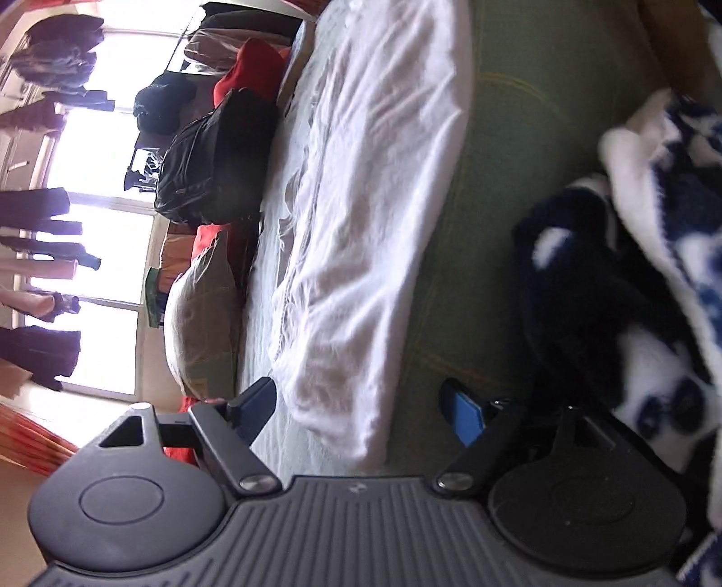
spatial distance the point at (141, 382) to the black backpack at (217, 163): 2.3m
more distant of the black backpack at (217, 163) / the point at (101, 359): The point at (101, 359)
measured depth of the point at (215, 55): 1.5m
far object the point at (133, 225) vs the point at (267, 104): The point at (133, 225)
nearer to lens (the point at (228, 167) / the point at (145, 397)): The point at (228, 167)
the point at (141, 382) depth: 2.2m
